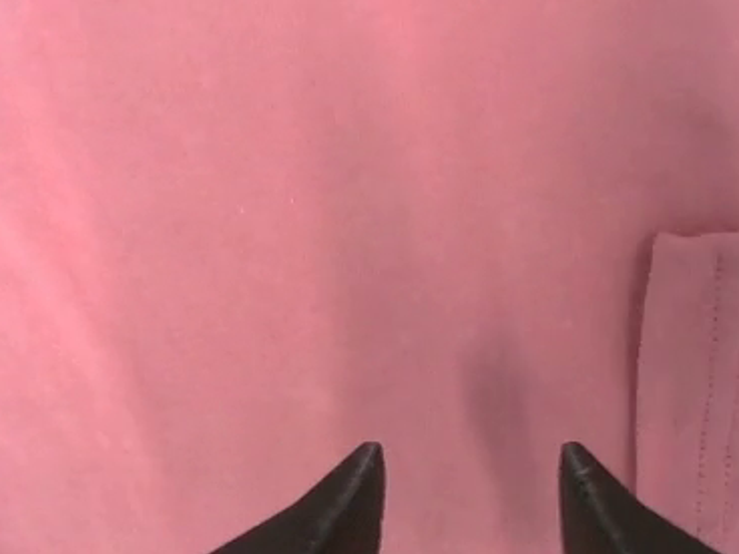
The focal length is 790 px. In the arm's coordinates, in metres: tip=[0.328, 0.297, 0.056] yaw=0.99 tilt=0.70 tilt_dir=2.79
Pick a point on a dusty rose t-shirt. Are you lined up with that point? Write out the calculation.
Dusty rose t-shirt: pixel (705, 173)
Spot straight below the gripper: (501, 408)
Gap right in the picture ~ 0.044 m
Gap up in the picture ~ 0.054 m
Picture right, in the arm's axes = (cos(yaw), sin(yaw)) = (cos(0.99), sin(0.99)) = (0.549, 0.836)
Picture up, in the arm's axes = (-sin(yaw), cos(yaw)) = (-0.836, 0.549)
Move = gap right * picture right + gap up * picture up = 0.044 * (0.549, 0.836) + 0.054 * (-0.836, 0.549) = (-0.021, 0.066) m
Target = tip + move = (0.328, 0.297) + (-0.021, 0.066) = (0.307, 0.363) m
Length of the move = sqrt((-0.021)**2 + 0.066**2) = 0.069 m
Lined up (within 0.02 m)? 0.069 >= 0.02, so no
